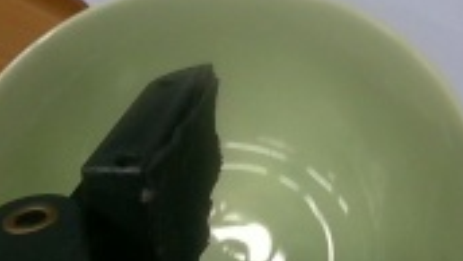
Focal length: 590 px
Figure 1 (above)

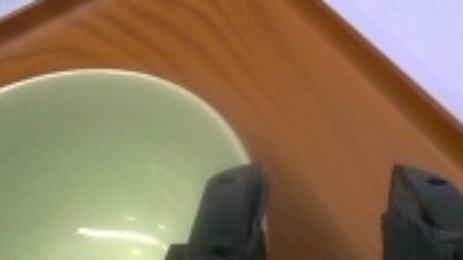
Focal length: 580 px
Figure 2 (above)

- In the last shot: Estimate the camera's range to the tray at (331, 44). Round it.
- Somewhere near 0.25 meters.
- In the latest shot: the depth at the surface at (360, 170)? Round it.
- 0.21 meters, roughly.
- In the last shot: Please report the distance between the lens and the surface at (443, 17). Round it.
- Maybe 0.26 meters.
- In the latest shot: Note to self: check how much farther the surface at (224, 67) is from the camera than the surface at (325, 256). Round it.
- 0.07 meters, approximately.
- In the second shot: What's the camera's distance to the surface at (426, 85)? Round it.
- Depth: 0.23 meters.
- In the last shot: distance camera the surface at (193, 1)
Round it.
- I'd say 0.30 meters.
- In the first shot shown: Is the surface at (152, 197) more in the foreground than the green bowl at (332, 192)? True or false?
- true
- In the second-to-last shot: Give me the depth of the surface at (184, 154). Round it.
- 0.09 meters from the camera.
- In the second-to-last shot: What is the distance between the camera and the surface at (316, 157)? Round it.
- About 0.19 meters.
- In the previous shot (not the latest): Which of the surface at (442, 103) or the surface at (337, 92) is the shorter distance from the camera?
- The surface at (442, 103) sits closer.
